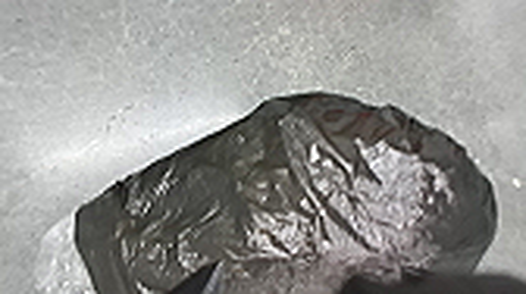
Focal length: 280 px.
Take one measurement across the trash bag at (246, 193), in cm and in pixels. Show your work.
True size ≈ 30.5 cm
Opposite edges: (101, 193), (493, 193)
Size in pixels = 493 − 101 = 392 px
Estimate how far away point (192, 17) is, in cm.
43.1
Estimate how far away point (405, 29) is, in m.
0.625
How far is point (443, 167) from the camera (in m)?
0.205
